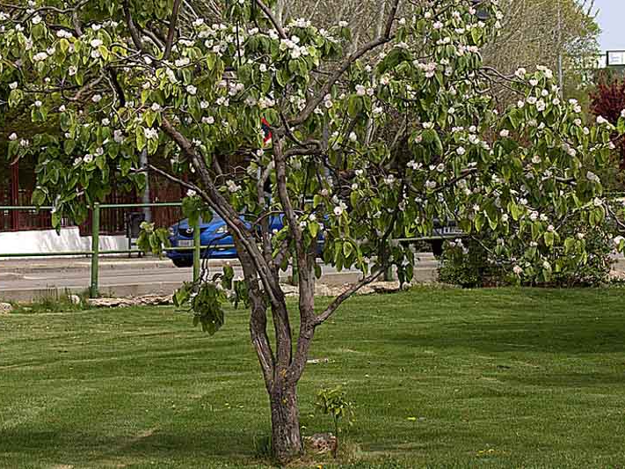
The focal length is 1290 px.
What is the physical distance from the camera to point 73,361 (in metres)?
14.6

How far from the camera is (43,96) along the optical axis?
7.86m

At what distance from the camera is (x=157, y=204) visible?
2208cm

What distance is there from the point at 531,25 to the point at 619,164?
7775 mm

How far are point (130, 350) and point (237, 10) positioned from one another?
8.64 m

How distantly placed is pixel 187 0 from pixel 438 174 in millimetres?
2752

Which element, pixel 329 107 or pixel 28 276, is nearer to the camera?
pixel 329 107

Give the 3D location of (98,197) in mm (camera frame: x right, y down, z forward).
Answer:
(-1225, -212, 7384)

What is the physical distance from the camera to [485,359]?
559 inches

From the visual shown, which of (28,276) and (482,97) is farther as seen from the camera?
(28,276)

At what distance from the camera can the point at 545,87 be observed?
7604mm

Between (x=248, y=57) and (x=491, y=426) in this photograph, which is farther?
(x=491, y=426)

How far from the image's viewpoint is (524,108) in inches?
294

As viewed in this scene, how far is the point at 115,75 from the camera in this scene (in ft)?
23.9

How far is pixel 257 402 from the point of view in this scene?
11.1m

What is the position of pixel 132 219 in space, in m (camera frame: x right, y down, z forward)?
(-4.19, -0.35, 29.91)

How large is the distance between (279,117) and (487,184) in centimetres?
132

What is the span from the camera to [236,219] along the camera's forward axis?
7985mm

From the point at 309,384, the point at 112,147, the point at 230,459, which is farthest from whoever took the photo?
the point at 309,384

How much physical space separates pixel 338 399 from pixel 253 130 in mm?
1997

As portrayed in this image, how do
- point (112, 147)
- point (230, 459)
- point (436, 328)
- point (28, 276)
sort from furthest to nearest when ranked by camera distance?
point (28, 276), point (436, 328), point (230, 459), point (112, 147)

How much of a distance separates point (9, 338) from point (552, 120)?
11.5 m

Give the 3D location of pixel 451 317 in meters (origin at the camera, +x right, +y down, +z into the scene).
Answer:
(2.07, 1.23, 19.20)
